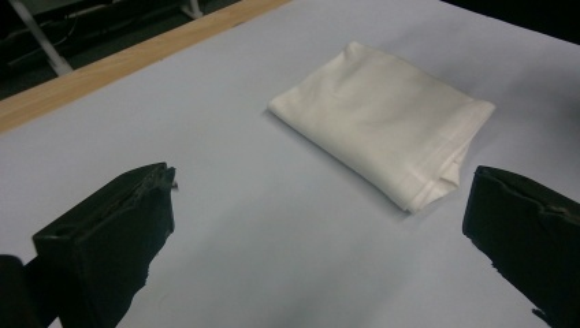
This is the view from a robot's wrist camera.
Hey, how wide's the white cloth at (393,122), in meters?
0.169 meters.
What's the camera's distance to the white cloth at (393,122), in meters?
0.268 meters.
